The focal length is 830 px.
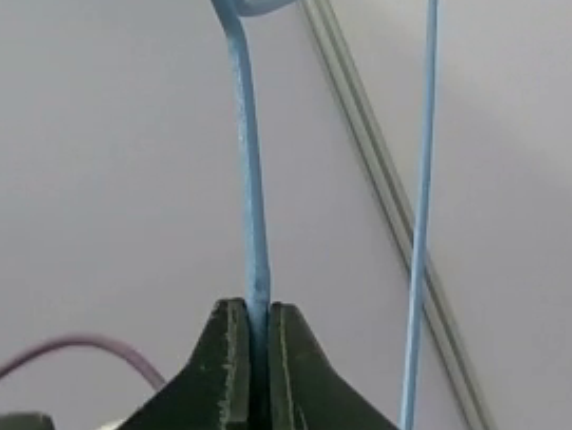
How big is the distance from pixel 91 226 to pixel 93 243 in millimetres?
20

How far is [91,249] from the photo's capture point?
3.097 ft

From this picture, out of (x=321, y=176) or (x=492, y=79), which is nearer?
(x=492, y=79)

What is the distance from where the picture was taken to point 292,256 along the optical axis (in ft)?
3.445

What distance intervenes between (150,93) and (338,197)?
0.918 feet

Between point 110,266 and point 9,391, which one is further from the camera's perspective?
point 110,266

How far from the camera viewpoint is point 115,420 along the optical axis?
3.000 ft

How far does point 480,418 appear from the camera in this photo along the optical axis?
1.108 meters

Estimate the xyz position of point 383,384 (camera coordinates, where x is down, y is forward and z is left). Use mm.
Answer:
(220, 1073, -125)

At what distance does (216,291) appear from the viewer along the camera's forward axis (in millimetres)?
1000

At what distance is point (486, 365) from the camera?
1.076 m

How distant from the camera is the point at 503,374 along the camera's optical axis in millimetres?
1054

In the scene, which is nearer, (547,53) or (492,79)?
(547,53)

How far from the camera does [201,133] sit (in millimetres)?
1035

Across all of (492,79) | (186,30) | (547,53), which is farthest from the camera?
(186,30)

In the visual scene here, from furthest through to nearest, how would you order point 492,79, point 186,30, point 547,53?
point 186,30 → point 492,79 → point 547,53

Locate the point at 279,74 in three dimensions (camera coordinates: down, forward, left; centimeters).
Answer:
(-18.5, 109.2, 0.9)

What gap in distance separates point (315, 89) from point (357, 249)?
8.77 inches

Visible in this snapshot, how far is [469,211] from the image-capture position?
3.305ft

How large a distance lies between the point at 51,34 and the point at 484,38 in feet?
1.640

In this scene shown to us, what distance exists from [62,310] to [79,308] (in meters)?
0.019

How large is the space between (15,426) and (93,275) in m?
0.542

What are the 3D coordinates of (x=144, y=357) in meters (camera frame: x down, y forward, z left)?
(0.163, 0.945, 0.162)
